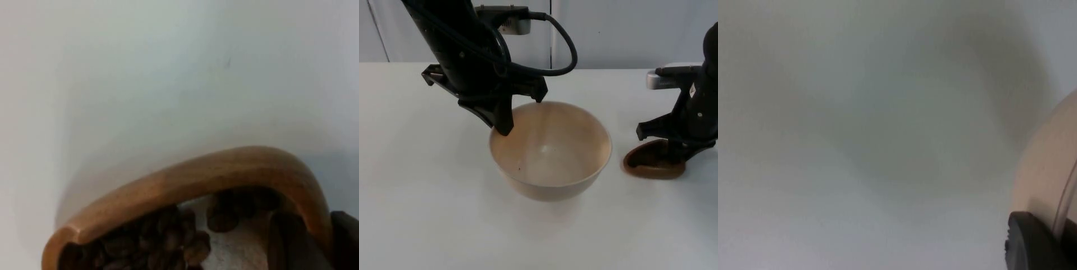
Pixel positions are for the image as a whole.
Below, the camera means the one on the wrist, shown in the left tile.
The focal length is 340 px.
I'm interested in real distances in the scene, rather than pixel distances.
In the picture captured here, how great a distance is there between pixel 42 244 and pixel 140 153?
5.0cm

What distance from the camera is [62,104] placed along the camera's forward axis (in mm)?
119

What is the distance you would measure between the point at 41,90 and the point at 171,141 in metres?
0.05

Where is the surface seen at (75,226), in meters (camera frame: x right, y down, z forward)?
(-0.031, 0.024, 0.103)

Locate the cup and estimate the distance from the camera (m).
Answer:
(185, 186), 0.097 m

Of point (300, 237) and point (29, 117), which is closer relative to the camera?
point (300, 237)

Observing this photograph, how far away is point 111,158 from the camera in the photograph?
0.398 feet

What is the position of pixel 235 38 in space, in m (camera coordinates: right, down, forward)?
(0.019, -0.035, 0.114)

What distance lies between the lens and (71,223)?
105 mm

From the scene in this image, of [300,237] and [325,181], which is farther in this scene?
[325,181]

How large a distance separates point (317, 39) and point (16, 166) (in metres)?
0.11

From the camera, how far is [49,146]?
12.1cm

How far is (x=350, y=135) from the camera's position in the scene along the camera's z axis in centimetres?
11.9

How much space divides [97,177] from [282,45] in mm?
78

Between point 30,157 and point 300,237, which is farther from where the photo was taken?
point 30,157

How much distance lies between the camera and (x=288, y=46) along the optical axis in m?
0.11

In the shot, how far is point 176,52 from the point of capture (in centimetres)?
11.5

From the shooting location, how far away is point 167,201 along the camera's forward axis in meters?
0.10

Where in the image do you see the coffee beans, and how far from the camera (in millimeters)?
[163,239], 111 millimeters
